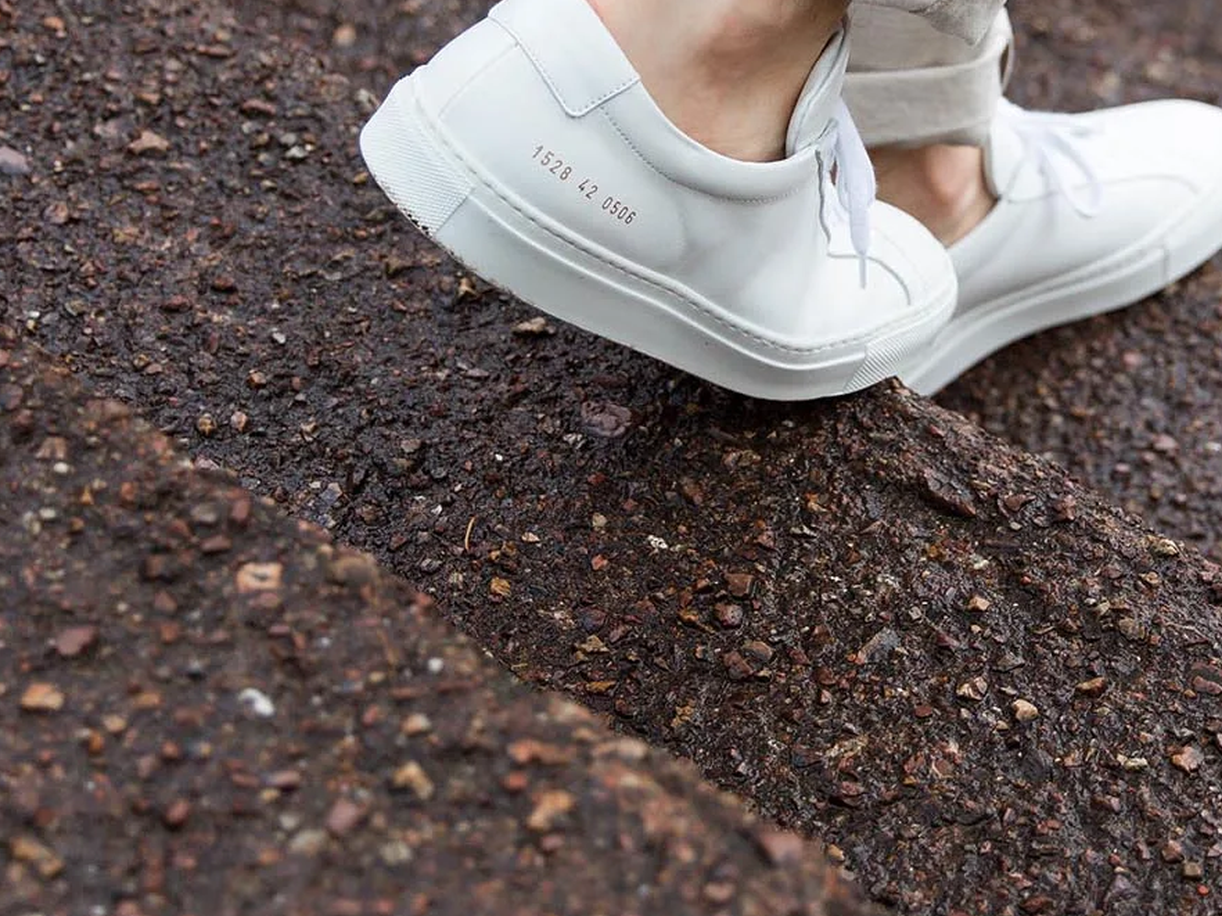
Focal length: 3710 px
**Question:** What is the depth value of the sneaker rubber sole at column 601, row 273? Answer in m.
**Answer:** 1.40

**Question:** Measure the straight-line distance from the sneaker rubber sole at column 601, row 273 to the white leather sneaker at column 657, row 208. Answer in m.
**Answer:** 0.04

